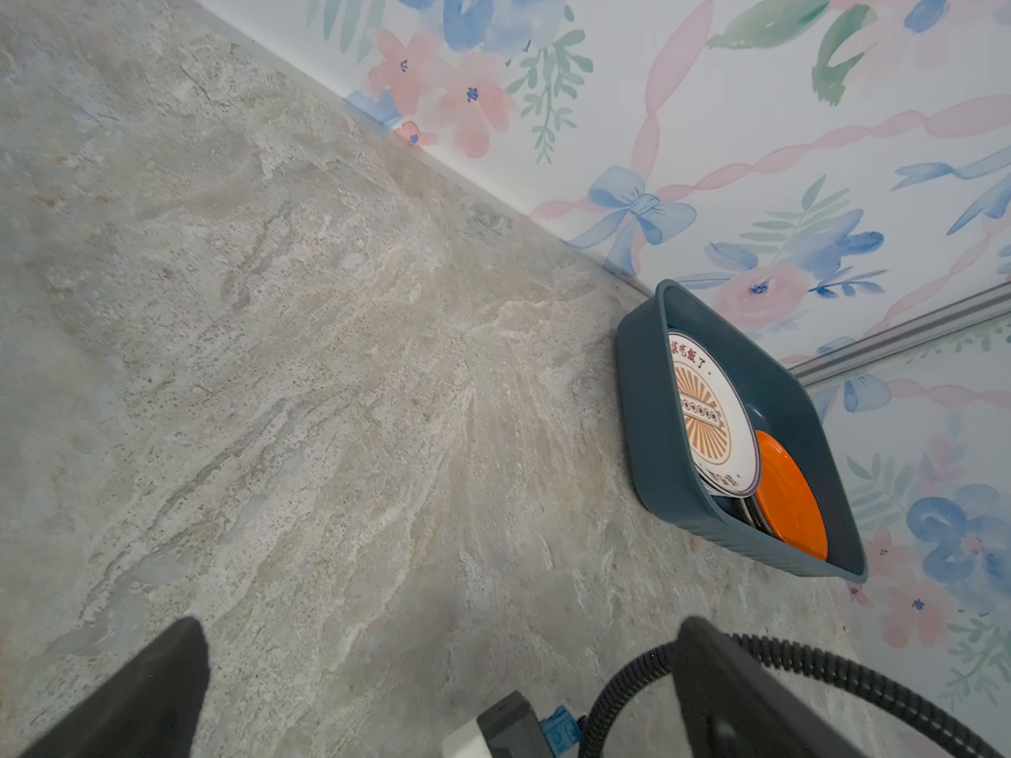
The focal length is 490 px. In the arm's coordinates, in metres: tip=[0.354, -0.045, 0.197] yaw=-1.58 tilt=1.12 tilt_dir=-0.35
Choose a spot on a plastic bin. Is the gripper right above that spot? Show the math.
Plastic bin: at (650, 429)
Where the gripper would land: (220, 659)
Gap right in the picture ≈ 0.327 m
Gap up in the picture ≈ 0.175 m
Picture right, in the arm's axes = (cos(yaw), sin(yaw)) = (cos(-1.58), sin(-1.58)) = (-0.009, -1.000)
Picture up, in the arm's axes = (-sin(yaw), cos(yaw)) = (1.000, -0.009)
Move = gap right * picture right + gap up * picture up = 0.327 * (-0.009, -1.000) + 0.175 * (1.000, -0.009) = (0.172, -0.329) m
Goal = tip + move = (0.354, -0.045) + (0.172, -0.329) = (0.526, -0.374) m
Distance to move = sqrt(0.172^2 + (-0.329)^2) = 0.371 m
Lined up (within 0.02 m)? 0.371 >= 0.02, so no
